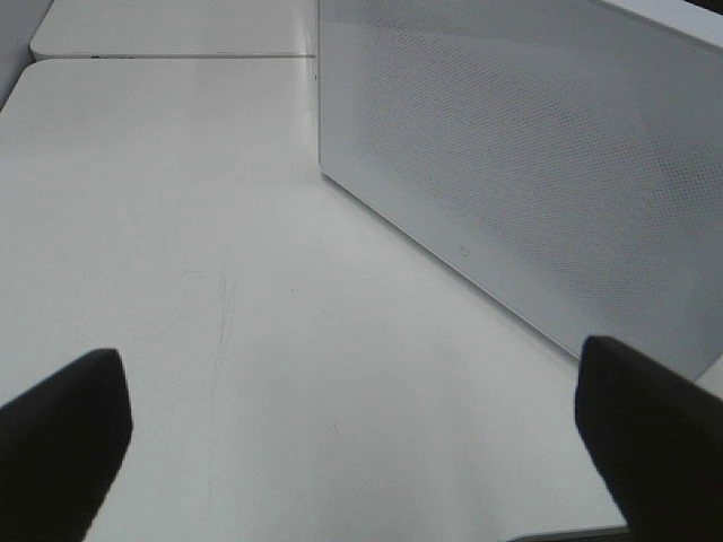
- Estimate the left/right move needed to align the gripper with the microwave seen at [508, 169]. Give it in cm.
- Roughly 10.2cm right for the microwave seen at [508, 169].
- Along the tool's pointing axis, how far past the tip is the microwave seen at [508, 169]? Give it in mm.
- Roughly 256mm.
